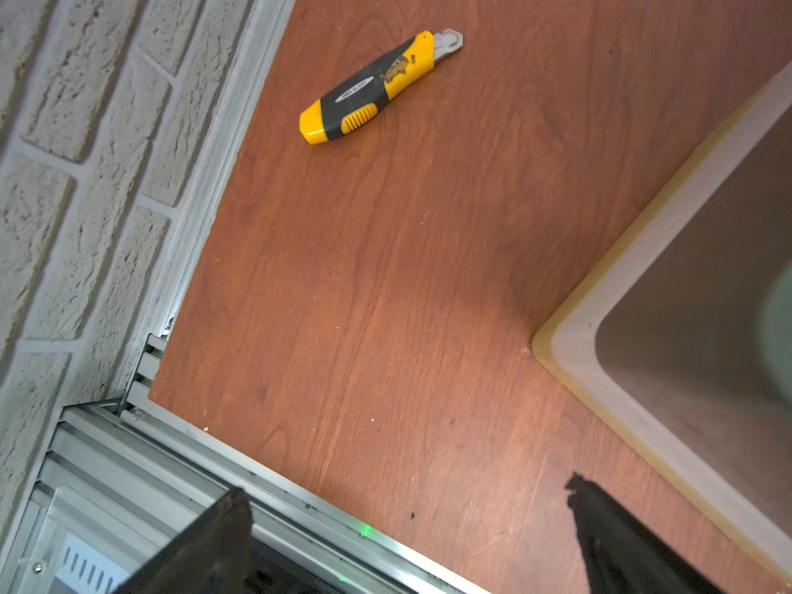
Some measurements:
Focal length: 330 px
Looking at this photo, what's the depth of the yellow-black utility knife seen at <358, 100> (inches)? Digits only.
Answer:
11.3
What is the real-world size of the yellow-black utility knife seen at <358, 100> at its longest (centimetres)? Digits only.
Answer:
16.0
